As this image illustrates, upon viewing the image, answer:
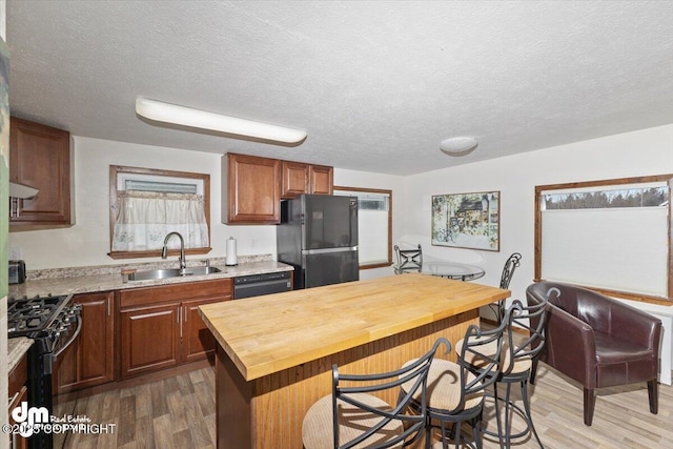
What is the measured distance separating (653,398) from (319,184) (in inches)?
150

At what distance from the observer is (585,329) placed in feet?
6.70

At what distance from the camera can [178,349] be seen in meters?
2.67

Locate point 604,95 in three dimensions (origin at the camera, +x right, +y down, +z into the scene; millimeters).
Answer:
(1883, -910, 1897)

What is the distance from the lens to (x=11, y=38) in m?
1.26

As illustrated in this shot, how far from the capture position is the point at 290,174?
3.69m

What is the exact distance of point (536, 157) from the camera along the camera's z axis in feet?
11.2

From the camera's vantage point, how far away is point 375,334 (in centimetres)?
124

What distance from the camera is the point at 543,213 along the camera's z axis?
133 inches

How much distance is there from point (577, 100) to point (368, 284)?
205 cm

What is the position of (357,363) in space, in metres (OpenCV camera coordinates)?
(0.11, 0.74, 1.43)

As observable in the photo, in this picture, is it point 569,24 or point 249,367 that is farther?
point 569,24

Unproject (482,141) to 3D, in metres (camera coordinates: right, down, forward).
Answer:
(1.61, -0.92, 2.98)

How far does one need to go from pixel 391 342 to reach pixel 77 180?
3.35m

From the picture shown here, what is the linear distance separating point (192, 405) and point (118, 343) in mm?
895

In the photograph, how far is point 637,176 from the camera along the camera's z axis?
8.86 feet

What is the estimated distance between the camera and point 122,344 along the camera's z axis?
2.44 metres

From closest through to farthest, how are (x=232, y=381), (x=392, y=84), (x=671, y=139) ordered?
(x=232, y=381), (x=392, y=84), (x=671, y=139)

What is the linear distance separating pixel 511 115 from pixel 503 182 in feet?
5.83

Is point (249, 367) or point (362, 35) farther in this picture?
point (362, 35)

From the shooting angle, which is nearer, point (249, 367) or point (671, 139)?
point (249, 367)

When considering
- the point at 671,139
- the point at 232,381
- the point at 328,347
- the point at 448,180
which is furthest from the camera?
the point at 448,180

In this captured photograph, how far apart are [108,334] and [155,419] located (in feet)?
2.79
